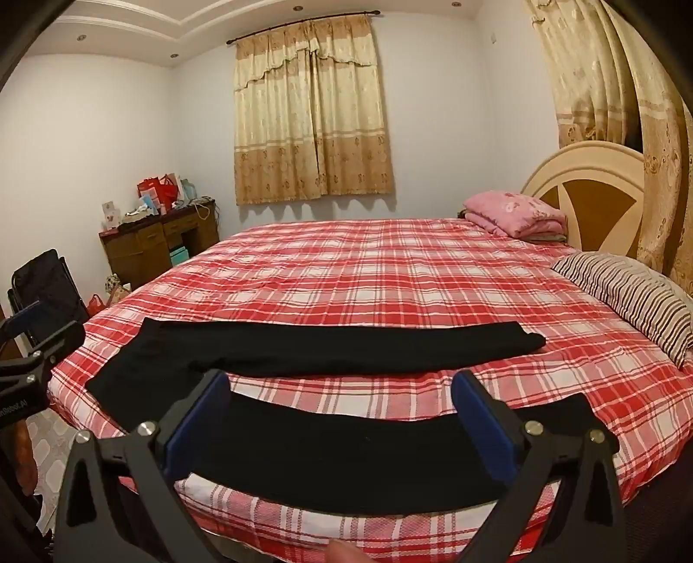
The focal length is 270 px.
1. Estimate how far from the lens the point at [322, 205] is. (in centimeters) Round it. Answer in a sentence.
The point at [322, 205] appears at a camera distance of 239 centimeters.
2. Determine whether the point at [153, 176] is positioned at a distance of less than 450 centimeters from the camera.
Yes.
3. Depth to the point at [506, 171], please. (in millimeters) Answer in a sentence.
The z-distance from the camera to the point at [506, 171] is 1661 millimeters.
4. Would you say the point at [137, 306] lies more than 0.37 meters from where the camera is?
Yes.
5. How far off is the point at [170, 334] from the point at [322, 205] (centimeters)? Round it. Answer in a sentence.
The straight-line distance between the point at [322, 205] and the point at [170, 334] is 213 centimeters.
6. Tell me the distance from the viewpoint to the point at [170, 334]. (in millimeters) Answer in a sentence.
Looking through the camera, the point at [170, 334] is about 476 millimeters away.
